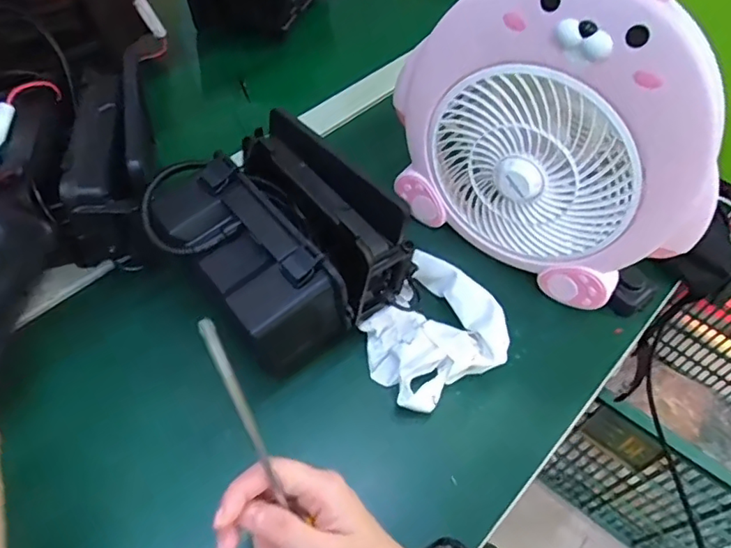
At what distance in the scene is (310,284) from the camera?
0.410 metres

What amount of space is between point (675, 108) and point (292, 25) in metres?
0.565

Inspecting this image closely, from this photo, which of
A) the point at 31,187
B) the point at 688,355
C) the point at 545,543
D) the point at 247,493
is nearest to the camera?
the point at 247,493

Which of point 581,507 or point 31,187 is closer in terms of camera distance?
point 31,187

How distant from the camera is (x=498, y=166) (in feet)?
1.556

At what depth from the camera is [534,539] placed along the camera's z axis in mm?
1048

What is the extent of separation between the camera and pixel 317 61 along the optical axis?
79.6 centimetres

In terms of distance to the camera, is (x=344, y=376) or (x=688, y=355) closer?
(x=344, y=376)

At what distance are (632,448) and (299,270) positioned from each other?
0.718 m

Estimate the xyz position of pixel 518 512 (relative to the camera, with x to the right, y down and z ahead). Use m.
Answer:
(0.292, 0.455, 1.063)

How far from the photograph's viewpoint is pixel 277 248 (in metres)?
0.426

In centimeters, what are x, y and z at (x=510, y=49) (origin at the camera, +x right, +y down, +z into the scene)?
(10.9, -16.9, 42.0)

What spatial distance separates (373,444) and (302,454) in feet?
0.199

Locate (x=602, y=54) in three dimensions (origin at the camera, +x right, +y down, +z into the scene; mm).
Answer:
(162, -150, 381)

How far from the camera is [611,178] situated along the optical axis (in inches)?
17.15

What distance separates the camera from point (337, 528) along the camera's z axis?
328 millimetres

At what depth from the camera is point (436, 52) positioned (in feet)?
1.539

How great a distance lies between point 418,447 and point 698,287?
0.351 m

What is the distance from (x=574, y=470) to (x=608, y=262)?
690 millimetres

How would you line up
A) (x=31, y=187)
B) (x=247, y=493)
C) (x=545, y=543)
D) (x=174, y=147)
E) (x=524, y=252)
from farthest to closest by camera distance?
(x=545, y=543)
(x=174, y=147)
(x=524, y=252)
(x=31, y=187)
(x=247, y=493)

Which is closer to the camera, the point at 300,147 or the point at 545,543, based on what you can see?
the point at 300,147

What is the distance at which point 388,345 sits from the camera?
1.640ft

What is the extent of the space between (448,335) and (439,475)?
0.117 meters
